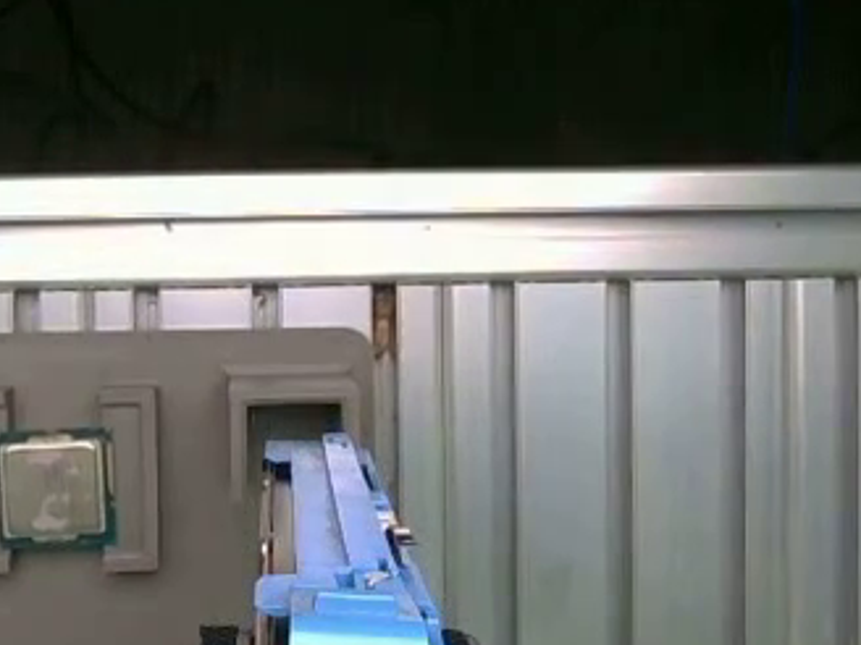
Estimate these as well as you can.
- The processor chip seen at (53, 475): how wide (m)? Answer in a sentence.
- For the processor chip seen at (53, 475), the width is 0.035 m.
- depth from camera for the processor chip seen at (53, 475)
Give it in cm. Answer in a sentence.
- Looking through the camera, the processor chip seen at (53, 475) is about 32.7 cm away.
